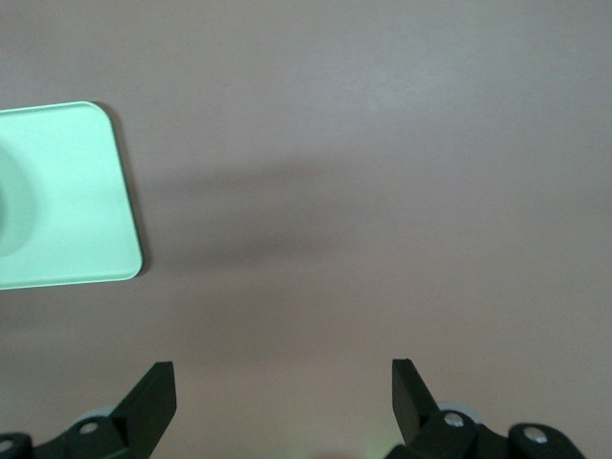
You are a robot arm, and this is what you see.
Operator: Ranking the spot at (79, 411) and the spot at (548, 216) by distance from the camera, which comes out farther? Answer in JSON.
Robot: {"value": "spot at (79, 411)"}
Operator: What is the distance between the camera and the spot at (407, 426)? In cm, please. Answer in JSON.
Robot: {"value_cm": 12}
Operator: Guess how far the spot at (342, 213) is from the lens. In cm, please. Answer in JSON.
Robot: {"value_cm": 54}
Operator: What's the camera depth reading for the spot at (376, 326)? In cm, please. Answer in JSON.
Robot: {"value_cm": 59}
Operator: dist the spot at (548, 216) to the spot at (376, 326)? In cm, please. Answer in JSON.
Robot: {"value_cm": 30}
Operator: Kindly provide the distance between the spot at (342, 213) and the spot at (79, 411). In cm, please. Answer in JSON.
Robot: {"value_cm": 60}
Operator: How far off is the spot at (579, 353) from whoever took this picture? In cm, please. Answer in JSON.
Robot: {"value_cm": 58}
